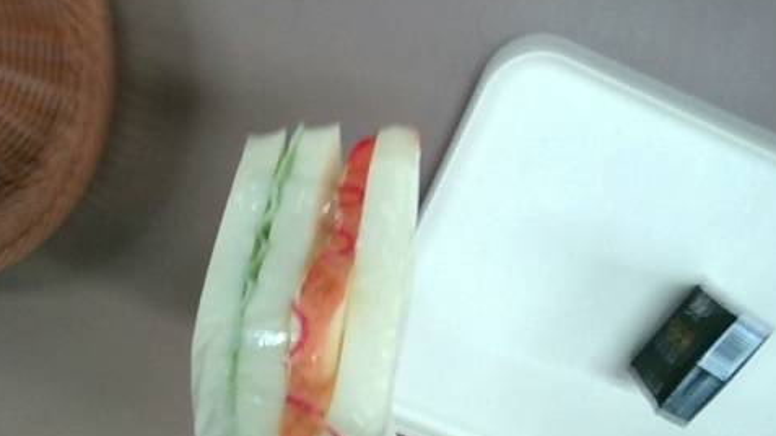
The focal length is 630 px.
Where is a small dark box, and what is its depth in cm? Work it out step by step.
Pixel: (701, 345)
Edge pixels: (654, 400), (731, 311)
Size in the image = √((731 − 654)² + (400 − 311)²) = 118 px
Physical size ≈ 6.8 cm
Distance = focal length × physical size / size in the image = 630 × 6.8 / 118 = 36.3 cm
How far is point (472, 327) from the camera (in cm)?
42.1
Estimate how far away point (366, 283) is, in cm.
14.9
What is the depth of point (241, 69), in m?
0.383
